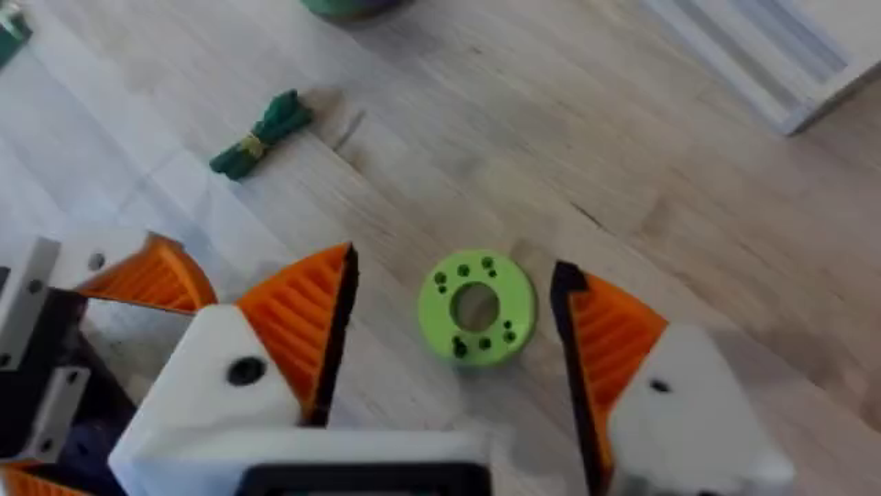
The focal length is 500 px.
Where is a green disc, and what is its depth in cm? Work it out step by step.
Location: (482, 349)
Endpoints: (419, 308), (534, 308)
Size in pixels = 534 − 419 = 115 px
Physical size ≈ 8.7 cm
Depth = focal length × physical size ÷ size in pixels = 500 × 8.7 ÷ 115 = 37.8 cm
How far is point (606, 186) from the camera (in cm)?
38.7
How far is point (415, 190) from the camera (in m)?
0.425
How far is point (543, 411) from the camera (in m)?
0.369
